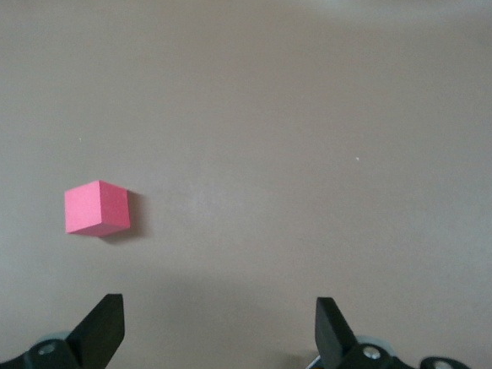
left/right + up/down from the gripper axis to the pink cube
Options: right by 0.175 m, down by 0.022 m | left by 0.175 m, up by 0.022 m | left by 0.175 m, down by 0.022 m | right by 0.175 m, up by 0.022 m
left by 0.175 m, up by 0.022 m

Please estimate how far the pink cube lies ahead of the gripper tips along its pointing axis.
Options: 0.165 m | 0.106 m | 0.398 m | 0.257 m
0.257 m

